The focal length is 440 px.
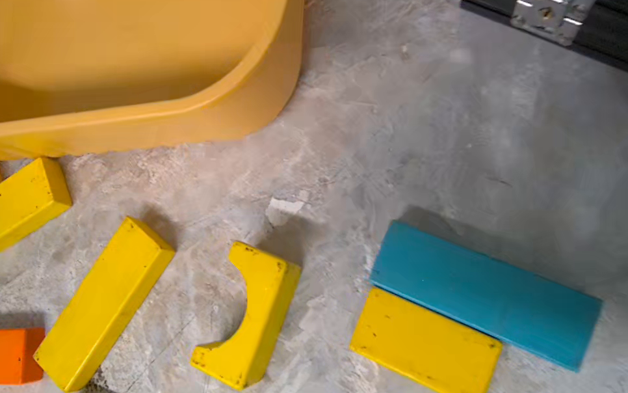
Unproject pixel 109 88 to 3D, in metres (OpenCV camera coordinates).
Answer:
(-0.123, -0.059, 0.262)

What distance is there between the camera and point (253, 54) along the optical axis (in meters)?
0.176

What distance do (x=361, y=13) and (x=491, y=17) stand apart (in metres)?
0.065

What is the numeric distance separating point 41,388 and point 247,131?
7.07 inches

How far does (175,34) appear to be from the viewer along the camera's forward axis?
0.854 feet

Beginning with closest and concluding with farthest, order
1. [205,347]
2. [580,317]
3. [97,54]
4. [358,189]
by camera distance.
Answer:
[580,317] < [205,347] < [358,189] < [97,54]

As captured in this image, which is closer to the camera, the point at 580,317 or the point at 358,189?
the point at 580,317

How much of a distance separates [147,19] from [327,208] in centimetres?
15.4

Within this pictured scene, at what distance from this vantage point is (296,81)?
22.6 centimetres

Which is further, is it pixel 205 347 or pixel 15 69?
pixel 15 69

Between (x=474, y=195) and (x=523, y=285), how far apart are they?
0.148 ft

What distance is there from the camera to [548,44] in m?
0.222

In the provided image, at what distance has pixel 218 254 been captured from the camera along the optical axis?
230 mm

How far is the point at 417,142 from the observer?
0.733 feet

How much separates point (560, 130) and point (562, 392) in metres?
0.109

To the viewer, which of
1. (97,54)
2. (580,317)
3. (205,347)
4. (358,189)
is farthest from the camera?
(97,54)

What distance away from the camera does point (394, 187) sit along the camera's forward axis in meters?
0.221

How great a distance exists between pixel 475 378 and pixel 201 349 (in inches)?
4.86

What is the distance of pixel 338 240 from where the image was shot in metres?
0.220

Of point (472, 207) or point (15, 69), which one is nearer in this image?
point (472, 207)

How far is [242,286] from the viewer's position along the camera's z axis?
0.224 meters

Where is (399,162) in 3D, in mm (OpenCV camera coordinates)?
(42, -14, 223)

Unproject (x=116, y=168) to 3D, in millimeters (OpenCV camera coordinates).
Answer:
(-115, -14, 252)
